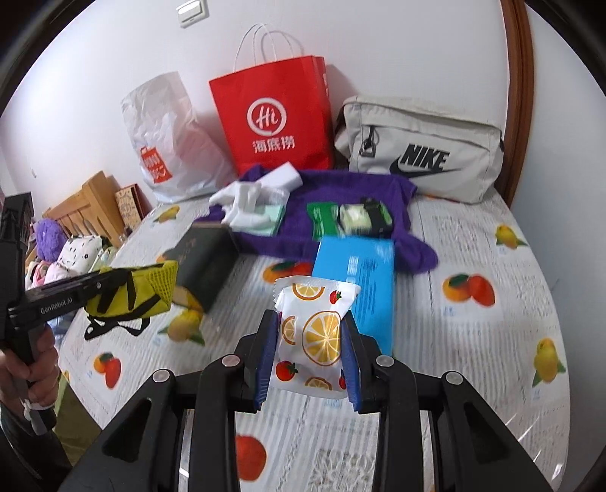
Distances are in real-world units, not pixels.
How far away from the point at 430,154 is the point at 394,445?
438 millimetres

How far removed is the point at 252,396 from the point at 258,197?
381mm

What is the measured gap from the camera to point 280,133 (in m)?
0.43

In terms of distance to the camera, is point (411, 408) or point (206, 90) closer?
point (411, 408)

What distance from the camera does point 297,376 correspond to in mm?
108

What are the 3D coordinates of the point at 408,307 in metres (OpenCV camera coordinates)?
(0.120, 0.060, 0.256)

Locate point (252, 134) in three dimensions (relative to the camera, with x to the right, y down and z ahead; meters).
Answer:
(-0.120, -0.265, 0.444)

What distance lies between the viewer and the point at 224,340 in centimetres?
26.0

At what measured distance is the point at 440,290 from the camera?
0.860ft

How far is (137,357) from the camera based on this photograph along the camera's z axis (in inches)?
9.68

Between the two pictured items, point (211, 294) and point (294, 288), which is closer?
point (294, 288)

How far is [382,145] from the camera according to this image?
0.38 meters

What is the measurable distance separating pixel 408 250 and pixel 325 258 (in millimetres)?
112

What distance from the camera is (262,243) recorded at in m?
0.33

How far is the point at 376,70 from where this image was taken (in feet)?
1.26

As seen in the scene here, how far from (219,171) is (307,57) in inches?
12.98

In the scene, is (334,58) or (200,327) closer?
(200,327)

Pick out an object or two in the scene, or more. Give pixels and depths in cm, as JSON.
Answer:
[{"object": "green packet", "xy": [322, 219], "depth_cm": 37.5}]
